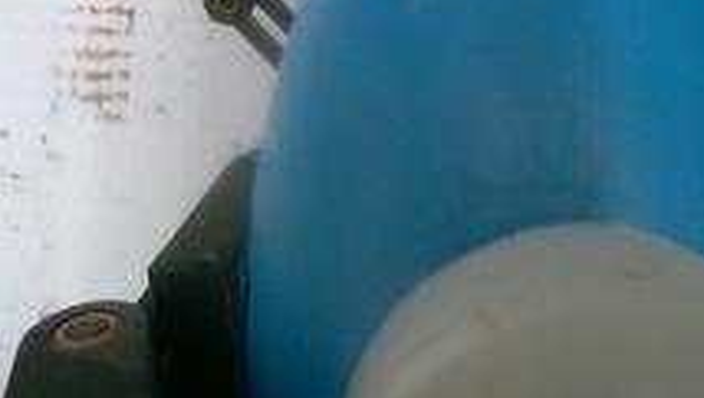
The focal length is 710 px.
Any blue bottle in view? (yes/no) Yes
